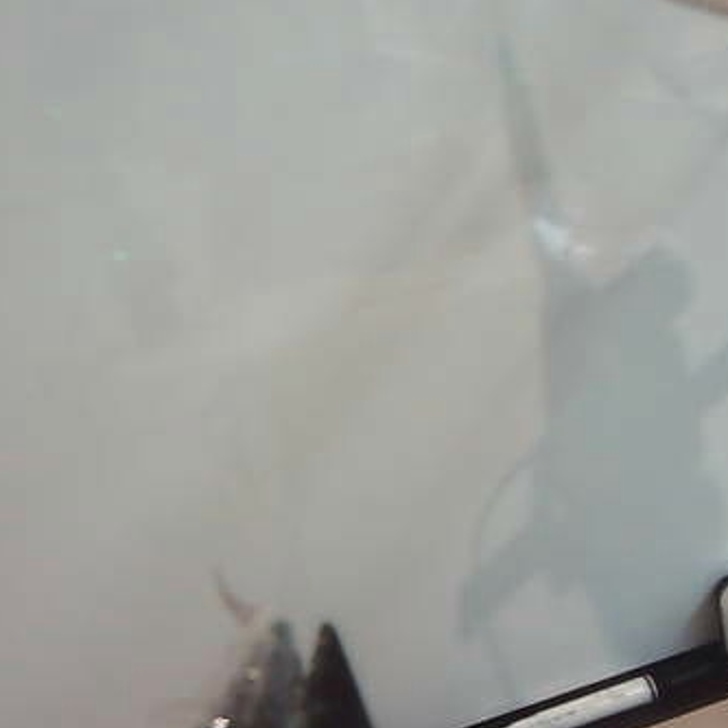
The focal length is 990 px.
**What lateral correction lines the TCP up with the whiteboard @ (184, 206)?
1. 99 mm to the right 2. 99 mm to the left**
2. 99 mm to the left

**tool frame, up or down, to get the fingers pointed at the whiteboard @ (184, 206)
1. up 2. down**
2. down

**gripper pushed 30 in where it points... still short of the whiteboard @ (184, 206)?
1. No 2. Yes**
1. No

